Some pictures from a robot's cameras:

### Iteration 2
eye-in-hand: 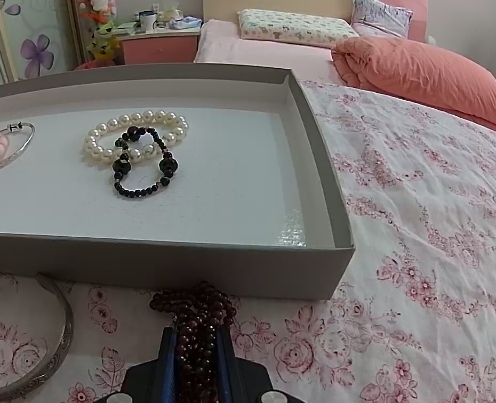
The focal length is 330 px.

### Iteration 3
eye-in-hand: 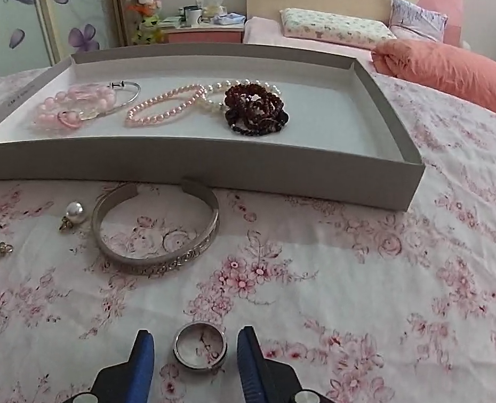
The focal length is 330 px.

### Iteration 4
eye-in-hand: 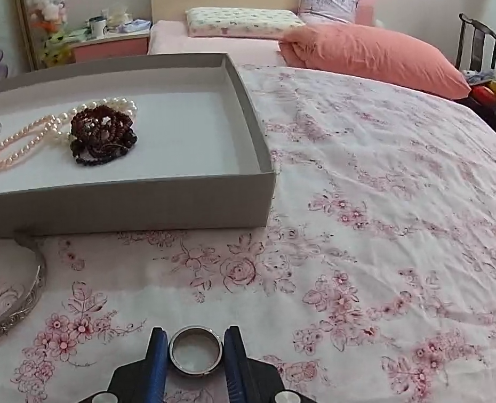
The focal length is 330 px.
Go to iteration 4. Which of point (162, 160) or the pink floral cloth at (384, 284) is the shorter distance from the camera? The pink floral cloth at (384, 284).
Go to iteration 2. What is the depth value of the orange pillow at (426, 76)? 37.3 in.

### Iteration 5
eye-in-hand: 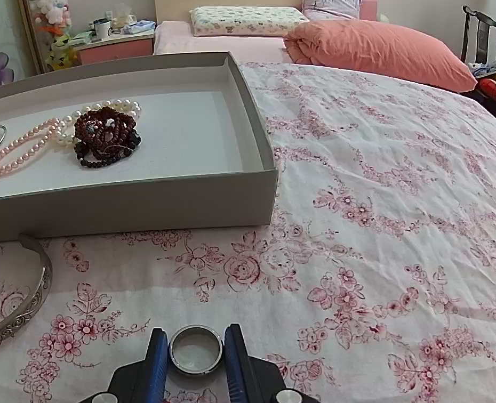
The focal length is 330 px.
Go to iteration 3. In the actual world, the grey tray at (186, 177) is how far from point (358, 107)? 7.4 in.
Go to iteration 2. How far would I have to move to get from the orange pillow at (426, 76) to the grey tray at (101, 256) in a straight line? 45.9 in.
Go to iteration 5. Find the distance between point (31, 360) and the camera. 4.1 in.
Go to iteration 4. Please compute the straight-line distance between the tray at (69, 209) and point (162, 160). 3.2 in.
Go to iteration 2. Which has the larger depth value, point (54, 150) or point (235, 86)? Point (235, 86).
